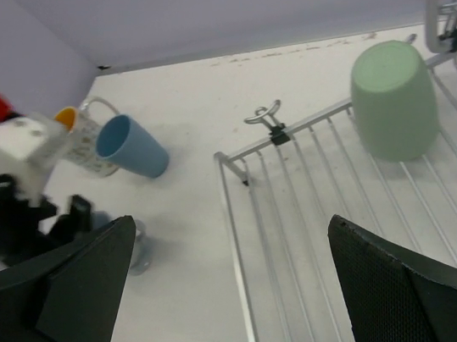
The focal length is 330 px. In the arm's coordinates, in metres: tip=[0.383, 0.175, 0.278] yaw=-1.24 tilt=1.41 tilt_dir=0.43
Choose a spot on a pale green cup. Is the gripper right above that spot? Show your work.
Pale green cup: at (393, 101)
Where the gripper would land: (354, 301)
Gap right in the picture ≈ 0.083 m
Gap up in the picture ≈ 0.127 m
Picture right, in the arm's axes = (cos(yaw), sin(yaw)) = (cos(-1.24), sin(-1.24)) = (0.325, -0.946)
Picture up, in the arm's axes = (-sin(yaw), cos(yaw)) = (0.946, 0.325)
Move = gap right × picture right + gap up × picture up = 0.083 × (0.325, -0.946) + 0.127 × (0.946, 0.325) = (0.147, -0.037) m
Goal = tip + move = (0.383, 0.175) + (0.147, -0.037) = (0.530, 0.138) m
Distance to move = √(0.147² + (-0.037)²) = 0.152 m
Lined up (within 0.02 m)? 0.152 ≥ 0.02, so no
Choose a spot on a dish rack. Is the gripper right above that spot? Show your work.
Dish rack: at (431, 203)
Where the gripper would land: (354, 301)
Gap right in the picture ≈ 0.096 m
Gap up in the picture ≈ 0.092 m
Picture right, in the arm's axes = (cos(yaw), sin(yaw)) = (cos(-1.24), sin(-1.24)) = (0.325, -0.946)
Picture up, in the arm's axes = (-sin(yaw), cos(yaw)) = (0.946, 0.325)
Move = gap right × picture right + gap up × picture up = 0.096 × (0.325, -0.946) + 0.092 × (0.946, 0.325) = (0.118, -0.061) m
Goal = tip + move = (0.383, 0.175) + (0.118, -0.061) = (0.501, 0.114) m
Distance to move = √(0.118² + (-0.061)²) = 0.133 m
Lined up (within 0.02 m)? 0.133 ≥ 0.02, so no
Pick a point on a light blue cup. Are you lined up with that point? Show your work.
Light blue cup: at (125, 144)
Where the gripper would land: (354, 301)
Gap right in the picture ≈ -0.263 m
Gap up in the picture ≈ 0.222 m
Picture right, in the arm's axes = (cos(yaw), sin(yaw)) = (cos(-1.24), sin(-1.24)) = (0.325, -0.946)
Picture up, in the arm's axes = (-sin(yaw), cos(yaw)) = (0.946, 0.325)
Move = gap right × picture right + gap up × picture up = -0.263 × (0.325, -0.946) + 0.222 × (0.946, 0.325) = (0.125, 0.321) m
Goal = tip + move = (0.383, 0.175) + (0.125, 0.321) = (0.508, 0.496) m
Distance to move = √(0.125² + 0.321²) = 0.344 m
Lined up (within 0.02 m)? 0.344 ≥ 0.02, so no
